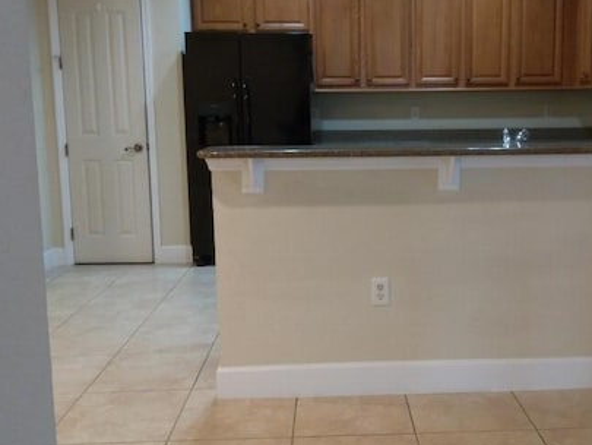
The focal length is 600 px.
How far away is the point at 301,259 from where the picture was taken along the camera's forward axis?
2489 millimetres

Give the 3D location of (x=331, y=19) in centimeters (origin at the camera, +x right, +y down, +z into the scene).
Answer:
(29, -164, 481)

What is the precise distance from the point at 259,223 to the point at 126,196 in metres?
2.70

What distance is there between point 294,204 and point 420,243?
54 centimetres

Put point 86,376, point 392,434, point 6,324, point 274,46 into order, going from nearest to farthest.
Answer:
1. point 6,324
2. point 392,434
3. point 86,376
4. point 274,46

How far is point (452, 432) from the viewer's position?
2224 millimetres

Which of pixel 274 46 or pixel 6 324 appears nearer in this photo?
pixel 6 324

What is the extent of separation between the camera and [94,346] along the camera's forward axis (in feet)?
10.8

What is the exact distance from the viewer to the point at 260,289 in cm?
251

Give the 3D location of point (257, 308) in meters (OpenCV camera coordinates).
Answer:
(-0.15, 0.35, 2.53)

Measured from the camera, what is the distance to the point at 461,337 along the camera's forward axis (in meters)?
2.51

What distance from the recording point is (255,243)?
2.48 m

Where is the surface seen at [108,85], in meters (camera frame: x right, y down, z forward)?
(-1.42, -1.05, 4.76)

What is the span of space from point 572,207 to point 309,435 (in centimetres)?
140

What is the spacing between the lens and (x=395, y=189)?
2.43 meters

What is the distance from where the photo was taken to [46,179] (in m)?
4.89

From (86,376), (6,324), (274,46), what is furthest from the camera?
(274,46)

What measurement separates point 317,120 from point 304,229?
2.90m

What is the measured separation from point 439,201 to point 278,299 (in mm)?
777

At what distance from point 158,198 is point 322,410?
112 inches

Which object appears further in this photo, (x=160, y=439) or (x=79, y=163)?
(x=79, y=163)

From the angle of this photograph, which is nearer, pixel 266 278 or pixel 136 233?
pixel 266 278

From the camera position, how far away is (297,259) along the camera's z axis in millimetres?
2489
